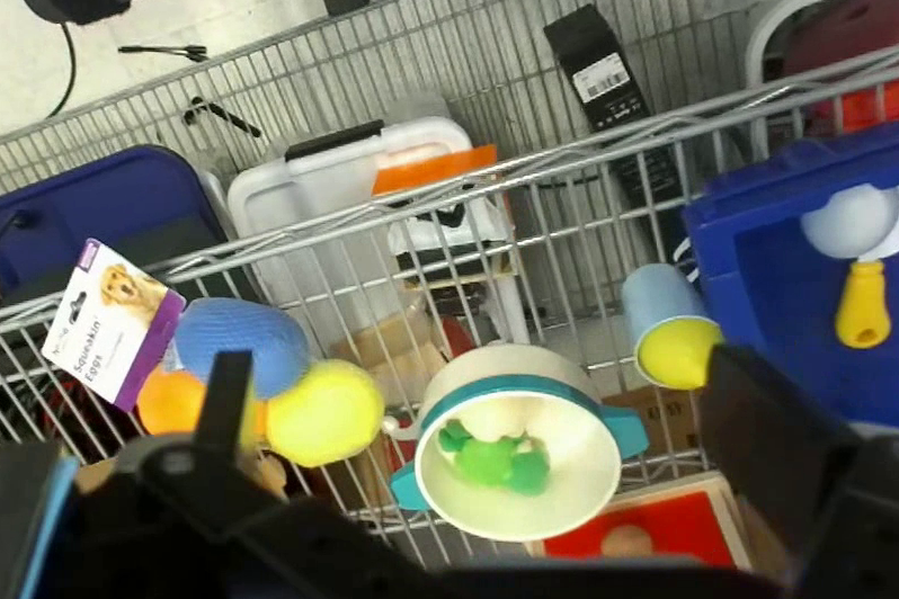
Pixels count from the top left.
Q1. Wiping the photo from its left edge toward its right edge, which gets reached sooner, the printed card at column 116, row 324 or the light-blue cup?
A1. The printed card.

Q2. In a mirrored, selfie-style preview of this shot, which way from the printed card at column 116, row 324 is the yellow handle: left or right?
A2. Left.

Q3. In the camera image, which one lacks the other on its right side: the yellow handle or the light-blue cup?
A3. The yellow handle.

